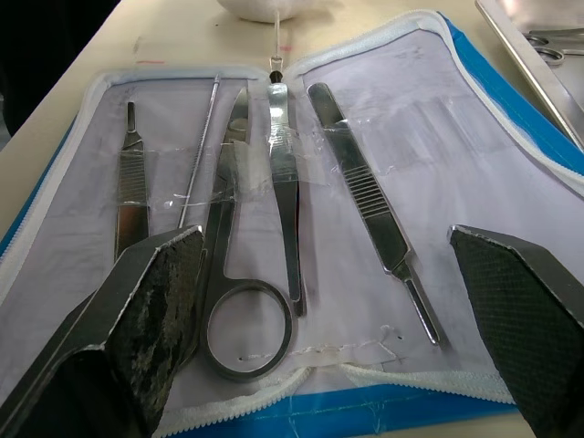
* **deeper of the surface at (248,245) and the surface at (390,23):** the surface at (390,23)
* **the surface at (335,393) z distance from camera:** 82 millimeters
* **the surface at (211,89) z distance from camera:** 164 millimeters
